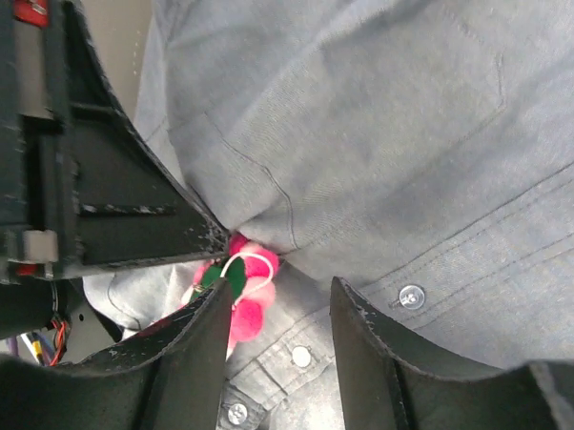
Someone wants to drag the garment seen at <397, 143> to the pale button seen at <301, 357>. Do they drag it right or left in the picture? left
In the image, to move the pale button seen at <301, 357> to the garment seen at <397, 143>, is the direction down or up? up
